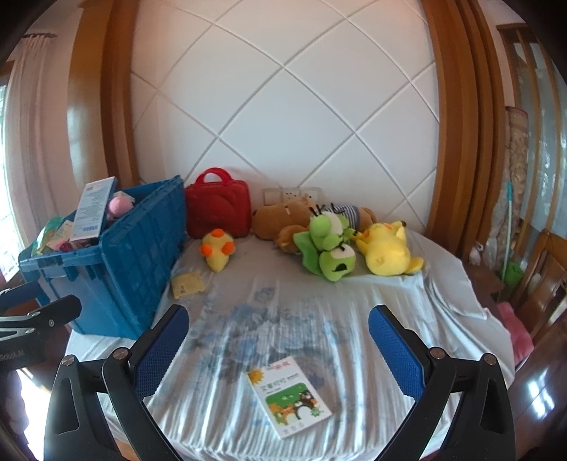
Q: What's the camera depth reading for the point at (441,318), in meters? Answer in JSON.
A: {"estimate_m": 0.451}
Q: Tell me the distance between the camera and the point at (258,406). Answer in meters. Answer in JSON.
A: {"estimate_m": 0.330}
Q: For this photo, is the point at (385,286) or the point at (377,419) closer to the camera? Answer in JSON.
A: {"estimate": "point at (377,419)"}
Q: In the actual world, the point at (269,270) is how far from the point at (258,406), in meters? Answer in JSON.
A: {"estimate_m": 0.450}
